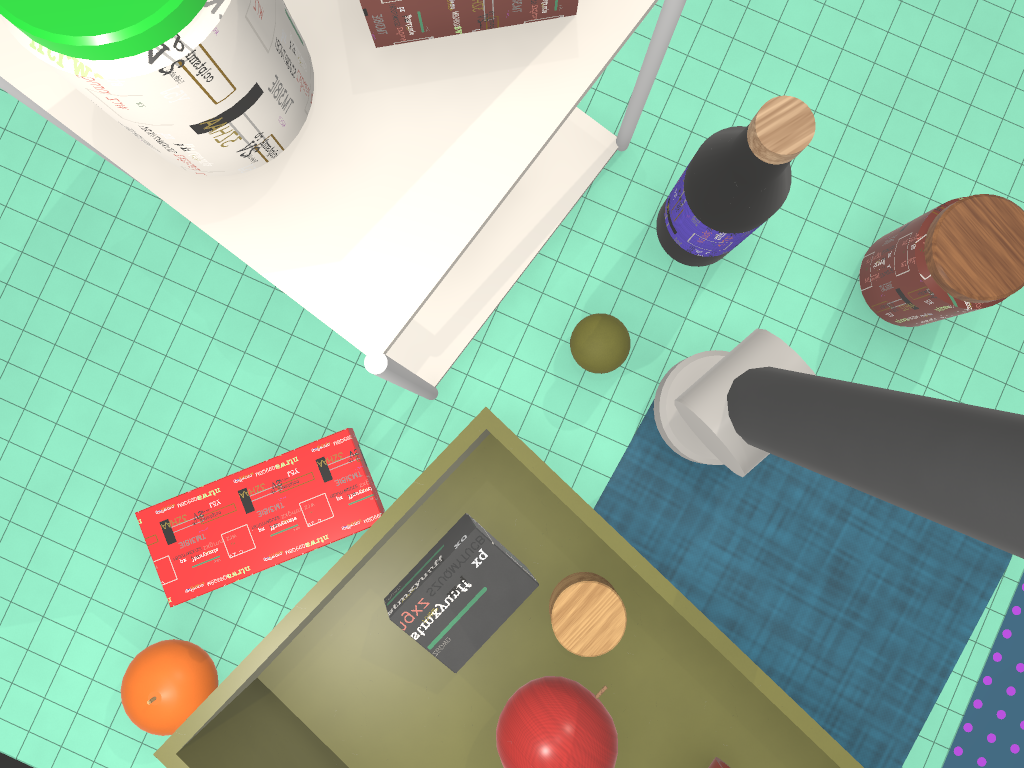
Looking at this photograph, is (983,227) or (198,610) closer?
(983,227)

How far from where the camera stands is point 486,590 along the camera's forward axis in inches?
25.71

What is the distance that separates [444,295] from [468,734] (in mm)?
314

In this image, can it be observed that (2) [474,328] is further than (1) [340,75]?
Yes

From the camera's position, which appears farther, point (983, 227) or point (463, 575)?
point (463, 575)

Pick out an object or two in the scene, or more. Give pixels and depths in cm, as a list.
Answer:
- jar (946, 262): 58.6 cm
- cylinder (587, 614): 64.6 cm

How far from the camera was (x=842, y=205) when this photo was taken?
0.713 meters

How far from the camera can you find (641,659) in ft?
2.262

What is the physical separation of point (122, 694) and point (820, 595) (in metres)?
0.488

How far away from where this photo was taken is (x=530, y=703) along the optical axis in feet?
2.054

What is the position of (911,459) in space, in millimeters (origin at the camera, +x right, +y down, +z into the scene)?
(148, 28, 357)

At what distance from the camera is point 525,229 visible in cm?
70.4

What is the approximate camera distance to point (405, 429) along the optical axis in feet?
2.309

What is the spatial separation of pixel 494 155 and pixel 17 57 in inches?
8.45

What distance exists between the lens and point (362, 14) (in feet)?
1.401

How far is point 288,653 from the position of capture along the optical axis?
2.263ft

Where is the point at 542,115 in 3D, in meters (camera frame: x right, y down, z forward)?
(0.013, -0.118, 0.424)

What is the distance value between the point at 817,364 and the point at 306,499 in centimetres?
38.1
